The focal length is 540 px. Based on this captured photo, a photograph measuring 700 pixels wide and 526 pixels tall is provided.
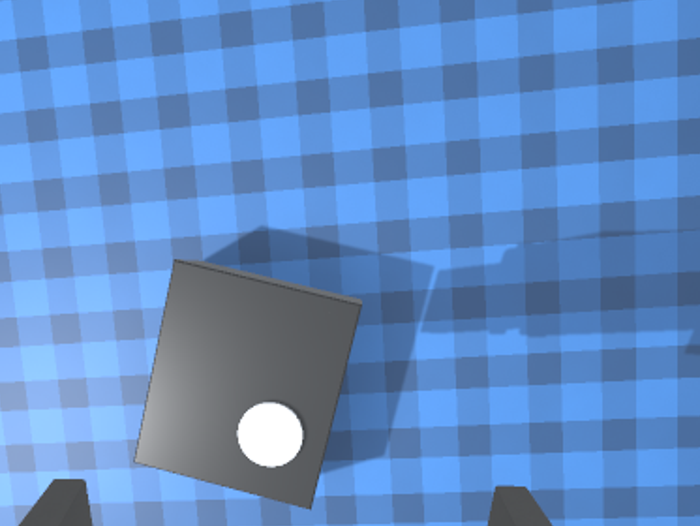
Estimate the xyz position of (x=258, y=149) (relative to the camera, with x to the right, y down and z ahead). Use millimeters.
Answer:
(-42, -48, 241)

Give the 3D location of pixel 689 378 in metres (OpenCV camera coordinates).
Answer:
(0.144, 0.051, 0.237)

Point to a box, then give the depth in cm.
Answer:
[239,369], 20.2 cm

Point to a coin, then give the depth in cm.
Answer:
[271,434], 19.9 cm

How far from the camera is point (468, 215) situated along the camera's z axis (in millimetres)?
240

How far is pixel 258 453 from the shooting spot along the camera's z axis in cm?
19.9

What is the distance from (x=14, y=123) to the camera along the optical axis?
0.243 m

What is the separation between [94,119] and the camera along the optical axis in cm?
24.2

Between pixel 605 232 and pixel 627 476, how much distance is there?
0.107 meters

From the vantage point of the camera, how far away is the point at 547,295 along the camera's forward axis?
0.239m

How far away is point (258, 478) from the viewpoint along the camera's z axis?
20.1 cm

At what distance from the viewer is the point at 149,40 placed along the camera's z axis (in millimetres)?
243

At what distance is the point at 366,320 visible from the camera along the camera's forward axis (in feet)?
0.785
